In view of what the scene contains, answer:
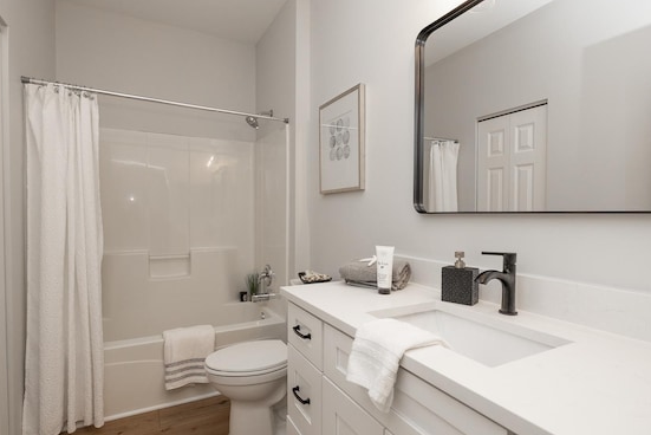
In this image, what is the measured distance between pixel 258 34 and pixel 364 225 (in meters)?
2.06

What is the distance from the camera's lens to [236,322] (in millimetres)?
2801

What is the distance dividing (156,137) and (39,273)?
1303 mm

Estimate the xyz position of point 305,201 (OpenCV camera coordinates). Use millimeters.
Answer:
(-134, -108, 2323)

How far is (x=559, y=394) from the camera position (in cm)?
58

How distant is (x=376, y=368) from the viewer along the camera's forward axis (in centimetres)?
79

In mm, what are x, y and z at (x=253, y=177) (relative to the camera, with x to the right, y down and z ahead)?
(-626, -347, 3033)

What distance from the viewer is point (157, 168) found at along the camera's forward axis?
2.71 meters

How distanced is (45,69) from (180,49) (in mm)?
962

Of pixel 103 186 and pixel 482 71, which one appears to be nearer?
pixel 482 71

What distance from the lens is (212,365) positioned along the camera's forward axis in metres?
1.76

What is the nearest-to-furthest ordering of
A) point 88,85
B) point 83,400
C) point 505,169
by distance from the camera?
1. point 505,169
2. point 83,400
3. point 88,85

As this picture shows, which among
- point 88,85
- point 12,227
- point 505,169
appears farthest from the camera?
point 88,85

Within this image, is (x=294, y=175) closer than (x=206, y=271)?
Yes

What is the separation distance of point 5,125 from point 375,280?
5.76 ft

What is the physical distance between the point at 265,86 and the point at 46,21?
4.77 feet

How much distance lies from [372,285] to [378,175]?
519mm

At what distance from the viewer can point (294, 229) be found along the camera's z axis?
233cm

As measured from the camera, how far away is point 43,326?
69.5 inches

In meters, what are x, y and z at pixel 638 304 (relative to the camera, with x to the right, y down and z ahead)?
(0.70, 0.19, 0.80)

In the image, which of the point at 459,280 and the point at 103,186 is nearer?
the point at 459,280

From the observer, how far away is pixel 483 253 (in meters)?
1.01

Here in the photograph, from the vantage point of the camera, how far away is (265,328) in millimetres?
2388
